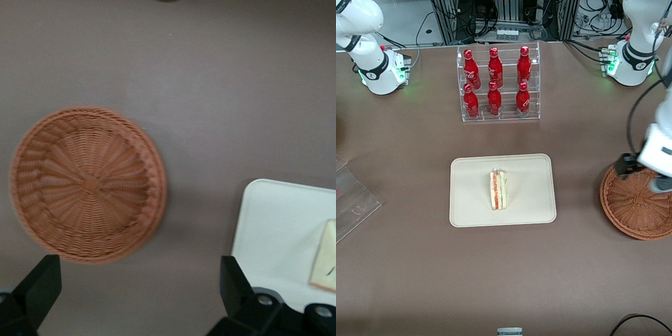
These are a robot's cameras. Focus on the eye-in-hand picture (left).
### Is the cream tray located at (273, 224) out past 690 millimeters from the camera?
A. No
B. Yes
A.

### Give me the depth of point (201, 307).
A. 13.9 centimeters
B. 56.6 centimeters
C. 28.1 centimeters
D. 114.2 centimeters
B.

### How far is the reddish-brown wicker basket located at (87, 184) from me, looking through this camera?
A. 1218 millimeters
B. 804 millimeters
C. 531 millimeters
C.

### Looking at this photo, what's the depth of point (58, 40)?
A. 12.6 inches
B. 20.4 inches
B.

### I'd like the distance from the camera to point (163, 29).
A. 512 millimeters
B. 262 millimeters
A.

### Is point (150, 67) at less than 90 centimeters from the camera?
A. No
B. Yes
B.

